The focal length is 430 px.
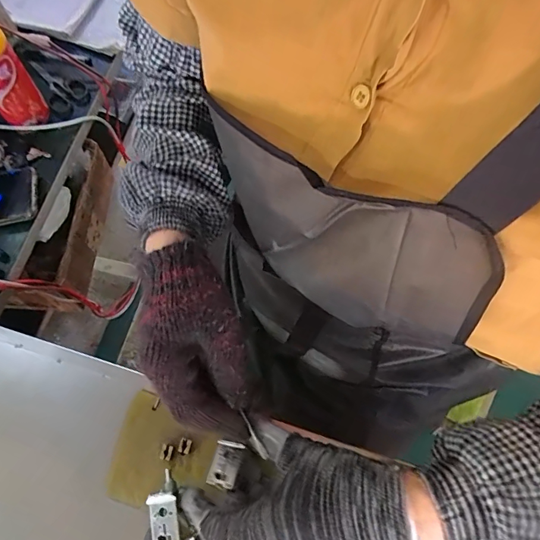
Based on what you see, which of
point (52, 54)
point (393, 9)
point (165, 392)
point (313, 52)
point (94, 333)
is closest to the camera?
point (393, 9)

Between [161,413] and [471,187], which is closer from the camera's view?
[471,187]

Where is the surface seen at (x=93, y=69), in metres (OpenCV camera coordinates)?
(-0.267, -0.300, 0.656)

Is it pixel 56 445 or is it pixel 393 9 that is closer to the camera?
pixel 393 9

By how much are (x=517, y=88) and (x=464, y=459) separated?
0.675 feet

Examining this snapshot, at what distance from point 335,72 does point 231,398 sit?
0.697 ft

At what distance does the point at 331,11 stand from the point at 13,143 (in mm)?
552

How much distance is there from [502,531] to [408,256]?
164 mm

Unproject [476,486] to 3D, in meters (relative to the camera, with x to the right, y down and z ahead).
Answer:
(0.120, 0.127, 0.253)

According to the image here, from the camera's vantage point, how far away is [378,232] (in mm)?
241

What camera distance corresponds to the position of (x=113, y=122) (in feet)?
2.273

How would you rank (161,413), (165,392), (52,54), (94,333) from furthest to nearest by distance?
(94,333), (52,54), (161,413), (165,392)

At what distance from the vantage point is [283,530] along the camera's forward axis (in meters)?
0.251

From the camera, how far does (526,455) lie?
25.4cm

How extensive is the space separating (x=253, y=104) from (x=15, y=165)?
1.612 ft

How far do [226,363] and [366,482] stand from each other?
0.391ft

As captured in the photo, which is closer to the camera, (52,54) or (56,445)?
(56,445)

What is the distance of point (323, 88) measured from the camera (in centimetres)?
23.3

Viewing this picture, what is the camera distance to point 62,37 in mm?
669

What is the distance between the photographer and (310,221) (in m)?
0.257

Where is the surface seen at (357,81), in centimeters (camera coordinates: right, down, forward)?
(4.2, -9.2, 22.6)

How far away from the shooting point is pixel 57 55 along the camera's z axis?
0.662 metres

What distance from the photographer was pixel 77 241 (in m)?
0.656
